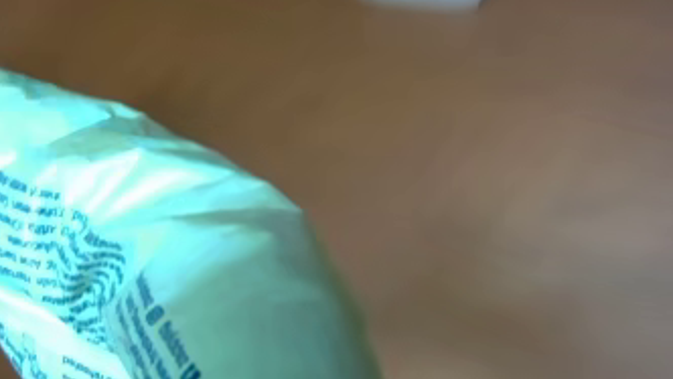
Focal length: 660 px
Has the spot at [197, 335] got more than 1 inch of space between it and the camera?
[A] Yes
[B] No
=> [A] Yes
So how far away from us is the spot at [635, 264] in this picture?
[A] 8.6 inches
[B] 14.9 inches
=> [B] 14.9 inches
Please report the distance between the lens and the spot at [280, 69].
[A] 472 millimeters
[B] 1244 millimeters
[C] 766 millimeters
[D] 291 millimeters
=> [A] 472 millimeters
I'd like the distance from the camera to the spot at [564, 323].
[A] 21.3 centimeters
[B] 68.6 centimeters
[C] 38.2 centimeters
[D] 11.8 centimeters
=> [C] 38.2 centimeters
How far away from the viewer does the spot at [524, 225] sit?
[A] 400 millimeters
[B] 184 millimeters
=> [A] 400 millimeters
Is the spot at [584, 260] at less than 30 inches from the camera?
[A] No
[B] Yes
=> [B] Yes
